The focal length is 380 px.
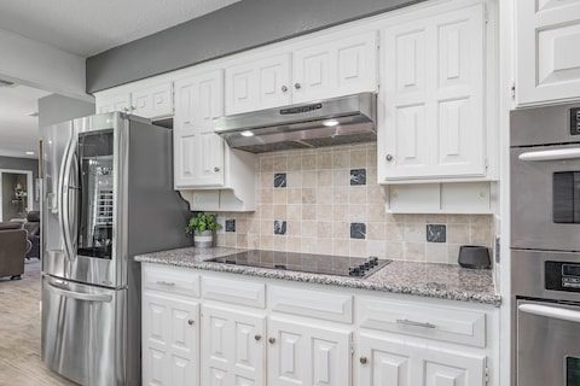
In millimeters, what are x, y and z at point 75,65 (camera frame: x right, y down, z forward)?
(-1820, -1078, 3126)

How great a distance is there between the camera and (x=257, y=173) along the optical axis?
2708 millimetres

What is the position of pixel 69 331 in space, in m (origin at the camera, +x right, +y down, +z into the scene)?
(-1.48, 0.93, 2.44)

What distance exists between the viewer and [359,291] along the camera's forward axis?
1646mm

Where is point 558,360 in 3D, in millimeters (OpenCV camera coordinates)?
(869, 543, 1249)

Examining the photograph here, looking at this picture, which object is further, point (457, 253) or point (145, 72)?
point (145, 72)

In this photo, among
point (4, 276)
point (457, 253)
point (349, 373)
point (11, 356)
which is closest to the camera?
point (349, 373)

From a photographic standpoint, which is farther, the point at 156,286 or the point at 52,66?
the point at 52,66

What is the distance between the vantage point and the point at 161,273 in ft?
7.33

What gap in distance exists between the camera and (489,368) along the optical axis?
142cm

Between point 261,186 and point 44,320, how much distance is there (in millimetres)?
1876

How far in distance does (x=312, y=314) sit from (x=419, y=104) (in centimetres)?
113

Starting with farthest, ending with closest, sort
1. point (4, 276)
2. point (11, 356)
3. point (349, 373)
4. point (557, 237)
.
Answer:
point (4, 276), point (11, 356), point (349, 373), point (557, 237)

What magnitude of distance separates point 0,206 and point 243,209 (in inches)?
402

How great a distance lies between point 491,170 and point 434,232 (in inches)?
20.3

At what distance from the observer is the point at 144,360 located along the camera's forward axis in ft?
7.58

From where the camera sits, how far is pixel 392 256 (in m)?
2.21

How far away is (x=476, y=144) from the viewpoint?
1.75 m

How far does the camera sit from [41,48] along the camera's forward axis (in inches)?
113

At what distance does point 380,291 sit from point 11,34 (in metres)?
3.09

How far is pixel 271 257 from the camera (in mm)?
2311

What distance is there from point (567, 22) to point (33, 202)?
12.3 metres
